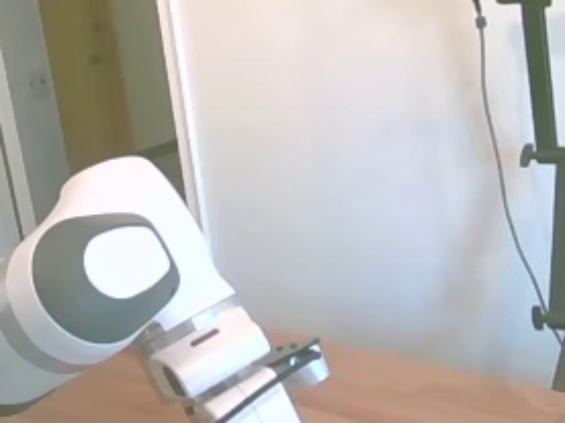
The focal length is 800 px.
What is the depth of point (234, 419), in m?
0.496
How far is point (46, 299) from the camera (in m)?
0.475
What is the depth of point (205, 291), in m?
0.567
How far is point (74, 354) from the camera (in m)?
0.493
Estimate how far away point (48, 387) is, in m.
0.533
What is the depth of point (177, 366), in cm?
52.5
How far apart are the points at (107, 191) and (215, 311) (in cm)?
11.3
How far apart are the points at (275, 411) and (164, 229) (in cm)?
14.9
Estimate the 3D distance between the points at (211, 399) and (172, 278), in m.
0.082
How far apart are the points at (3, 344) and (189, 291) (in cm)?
13.0
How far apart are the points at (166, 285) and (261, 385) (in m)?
0.088
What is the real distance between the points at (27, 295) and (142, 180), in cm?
13.1
